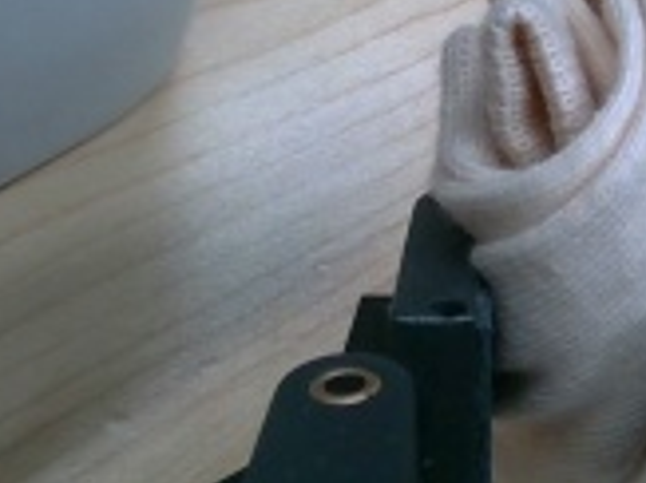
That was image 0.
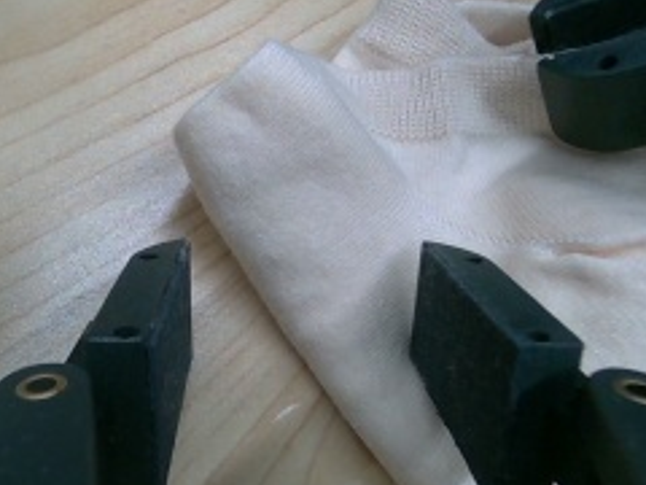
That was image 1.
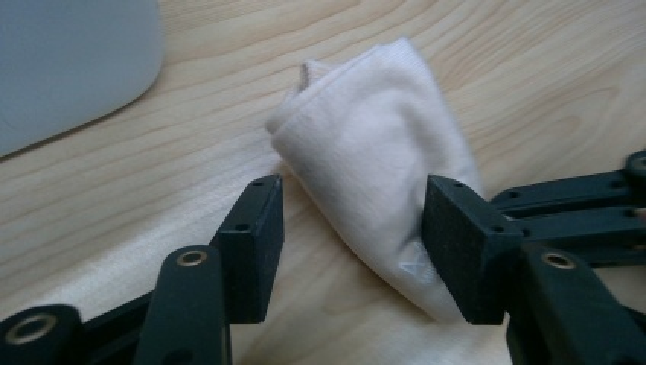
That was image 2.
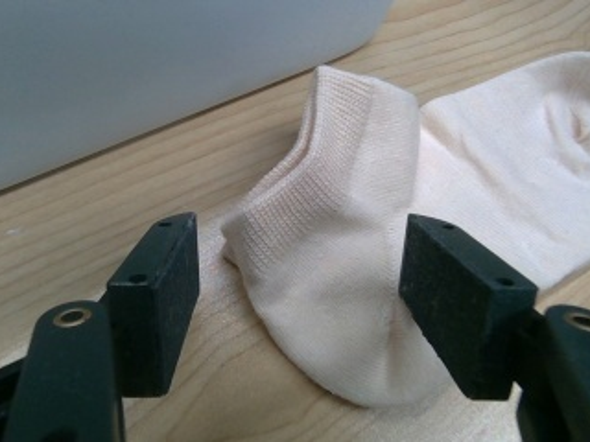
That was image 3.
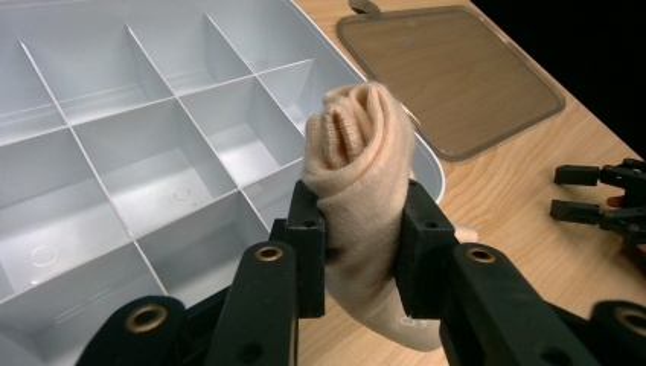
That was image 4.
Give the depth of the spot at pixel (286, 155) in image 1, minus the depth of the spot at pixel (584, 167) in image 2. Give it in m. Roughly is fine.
-0.07 m.
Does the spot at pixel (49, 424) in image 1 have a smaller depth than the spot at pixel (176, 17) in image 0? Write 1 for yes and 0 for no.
1
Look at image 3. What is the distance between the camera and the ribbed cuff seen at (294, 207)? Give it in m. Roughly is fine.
0.11 m.
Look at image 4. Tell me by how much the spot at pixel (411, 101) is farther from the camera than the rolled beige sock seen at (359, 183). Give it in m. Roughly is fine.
0.30 m.
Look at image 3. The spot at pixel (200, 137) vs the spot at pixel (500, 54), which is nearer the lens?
The spot at pixel (200, 137).
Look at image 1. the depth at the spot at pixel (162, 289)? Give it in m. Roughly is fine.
0.08 m.
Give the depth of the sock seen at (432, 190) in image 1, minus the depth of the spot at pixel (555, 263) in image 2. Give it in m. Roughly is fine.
0.05 m.
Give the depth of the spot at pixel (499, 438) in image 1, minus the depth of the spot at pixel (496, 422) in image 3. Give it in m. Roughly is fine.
-0.04 m.
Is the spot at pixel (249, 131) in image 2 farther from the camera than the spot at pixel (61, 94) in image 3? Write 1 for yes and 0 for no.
1
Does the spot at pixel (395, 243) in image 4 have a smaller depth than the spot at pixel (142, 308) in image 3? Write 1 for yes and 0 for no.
0
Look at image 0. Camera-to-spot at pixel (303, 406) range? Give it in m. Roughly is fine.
0.07 m.
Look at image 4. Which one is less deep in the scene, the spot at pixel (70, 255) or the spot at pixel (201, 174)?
The spot at pixel (70, 255).
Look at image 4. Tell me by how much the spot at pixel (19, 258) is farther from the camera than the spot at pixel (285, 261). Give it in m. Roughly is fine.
0.12 m.
